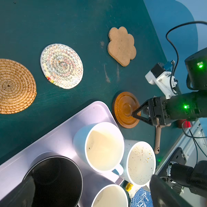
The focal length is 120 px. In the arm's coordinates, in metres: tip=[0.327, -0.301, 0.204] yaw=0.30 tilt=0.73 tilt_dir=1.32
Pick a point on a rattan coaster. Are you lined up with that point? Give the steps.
Rattan coaster: at (4, 85)
Going straight down, the gripper lands at: (63, 157)
Gap right in the image: about -0.101 m
Gap up in the image: about 0.121 m
Image right, in the arm's axes = (cos(yaw), sin(yaw)) = (cos(0.30), sin(0.30)) = (0.955, 0.296)
Image up, in the arm's axes = (-sin(yaw), cos(yaw)) = (-0.296, 0.955)
Move = gap right * image right + gap up * image up = -0.101 * (0.955, 0.296) + 0.121 * (-0.296, 0.955) = (-0.132, 0.086) m
New position = tip + move = (0.327, -0.301) + (-0.132, 0.086) = (0.195, -0.215) m
Length of the move = sqrt((-0.132)^2 + 0.086^2) = 0.158 m
Lined up (within 0.02 m)? 0.158 >= 0.02, so no
